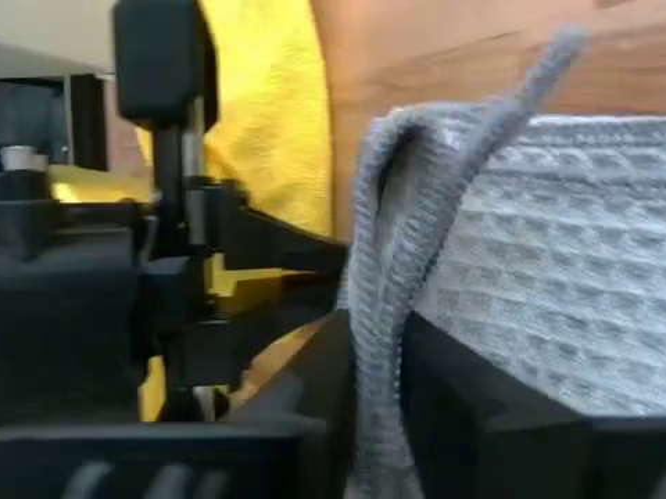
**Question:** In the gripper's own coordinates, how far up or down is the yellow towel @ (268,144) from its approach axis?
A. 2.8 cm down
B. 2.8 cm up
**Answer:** B

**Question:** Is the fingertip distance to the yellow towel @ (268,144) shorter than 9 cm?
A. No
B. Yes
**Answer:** A

